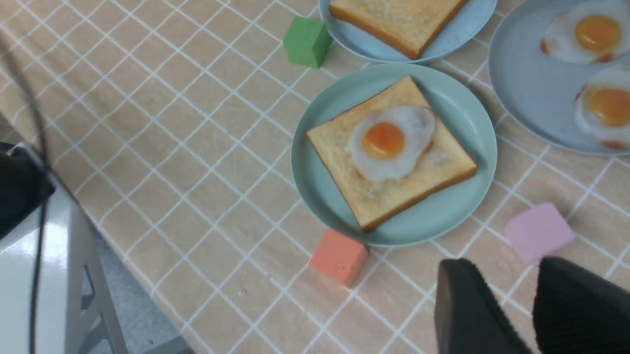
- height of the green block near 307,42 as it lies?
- 3cm
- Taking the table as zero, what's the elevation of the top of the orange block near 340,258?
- 3cm
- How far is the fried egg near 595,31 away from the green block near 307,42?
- 28cm
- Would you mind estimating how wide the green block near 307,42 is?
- 5cm
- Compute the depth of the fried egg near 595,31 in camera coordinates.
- 42cm
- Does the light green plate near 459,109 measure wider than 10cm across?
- yes
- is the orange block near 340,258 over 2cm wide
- yes
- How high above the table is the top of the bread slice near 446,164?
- 2cm
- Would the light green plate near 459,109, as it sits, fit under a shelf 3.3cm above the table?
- yes
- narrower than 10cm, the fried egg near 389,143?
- yes
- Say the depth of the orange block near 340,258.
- 36cm
